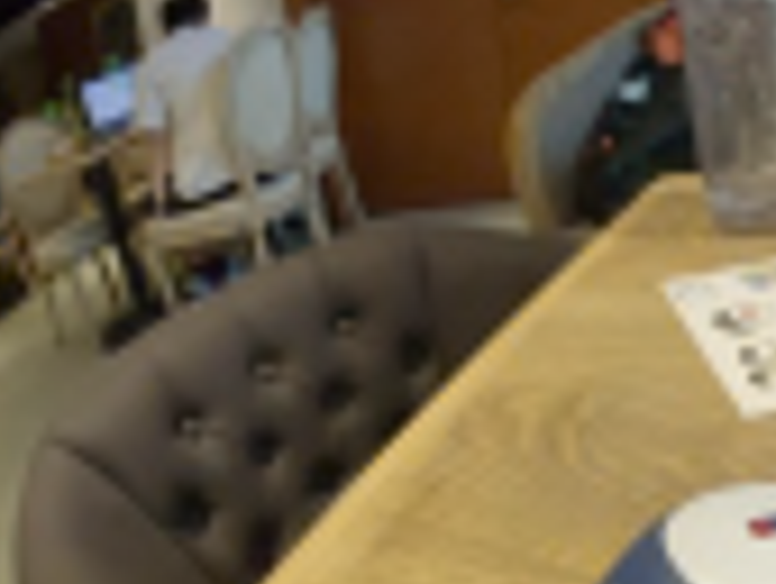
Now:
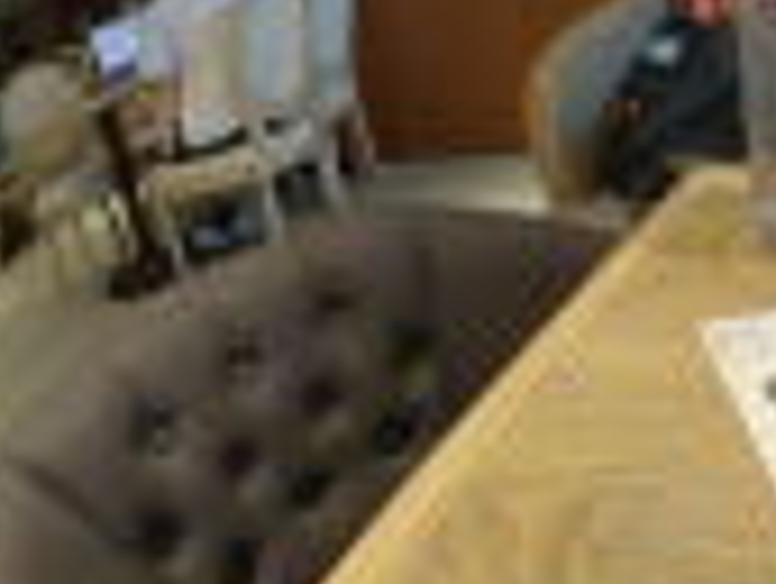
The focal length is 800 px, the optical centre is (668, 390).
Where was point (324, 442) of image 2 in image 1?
[338, 432]
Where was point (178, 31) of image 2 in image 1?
[168, 85]
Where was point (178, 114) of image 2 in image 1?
[169, 167]
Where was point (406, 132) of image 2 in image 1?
[388, 185]
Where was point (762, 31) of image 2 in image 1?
[702, 49]
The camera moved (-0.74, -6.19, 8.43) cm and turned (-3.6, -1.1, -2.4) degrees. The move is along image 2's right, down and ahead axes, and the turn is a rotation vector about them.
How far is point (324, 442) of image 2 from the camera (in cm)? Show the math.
Same point in image 1: (338, 432)
Lens distortion: too large to triangulate
Depth ≈ 64.2 cm
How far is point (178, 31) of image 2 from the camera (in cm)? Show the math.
Same point in image 1: (168, 85)
Lens distortion: too large to triangulate
Depth ≈ 197.6 cm
